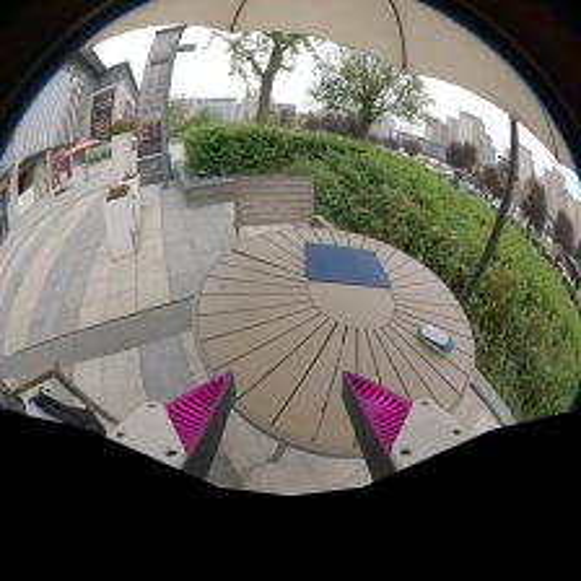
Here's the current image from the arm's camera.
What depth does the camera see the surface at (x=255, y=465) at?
approx. 78.7 centimetres
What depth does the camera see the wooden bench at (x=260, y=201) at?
approx. 119.9 centimetres
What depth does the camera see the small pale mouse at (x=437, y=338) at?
approx. 45.0 centimetres
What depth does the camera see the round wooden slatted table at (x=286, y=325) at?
approx. 47.9 centimetres
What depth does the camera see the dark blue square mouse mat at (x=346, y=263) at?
approx. 69.7 centimetres
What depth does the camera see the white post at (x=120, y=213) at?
approx. 160.9 centimetres
